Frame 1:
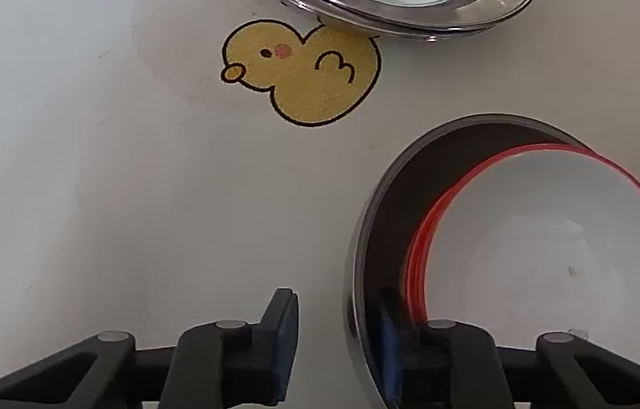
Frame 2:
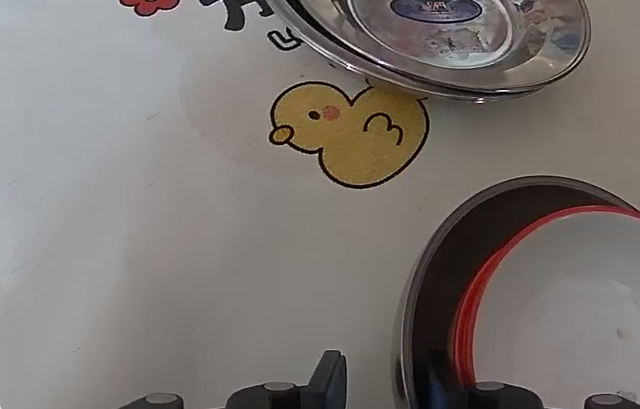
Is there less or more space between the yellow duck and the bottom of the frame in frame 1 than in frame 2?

More.

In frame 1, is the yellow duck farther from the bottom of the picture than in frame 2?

Yes.

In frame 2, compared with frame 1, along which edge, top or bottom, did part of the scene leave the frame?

Bottom.

